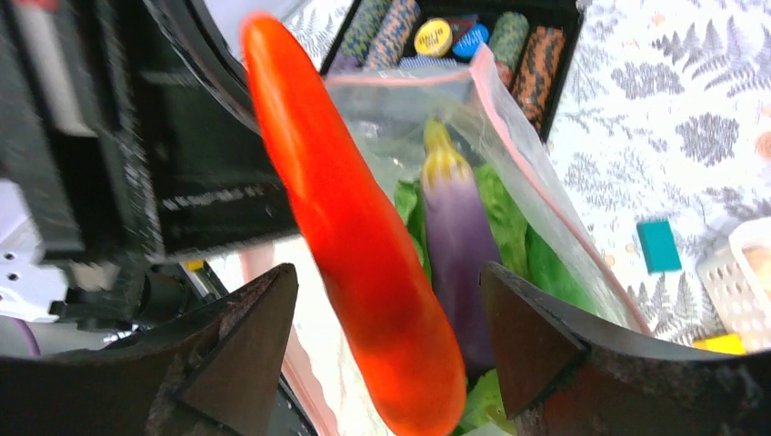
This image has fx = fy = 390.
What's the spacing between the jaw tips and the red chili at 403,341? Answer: Approximately 3.0 cm.
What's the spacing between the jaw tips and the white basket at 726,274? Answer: Approximately 32.7 cm.
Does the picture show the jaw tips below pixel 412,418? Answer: No.
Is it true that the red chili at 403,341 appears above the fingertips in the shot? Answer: No.
